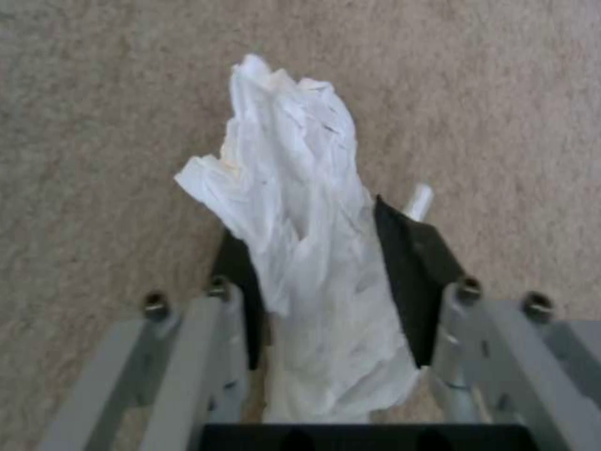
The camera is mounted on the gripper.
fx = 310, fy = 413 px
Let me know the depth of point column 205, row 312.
0.075 m
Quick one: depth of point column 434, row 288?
0.088 m
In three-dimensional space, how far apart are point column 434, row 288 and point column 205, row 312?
0.064 m
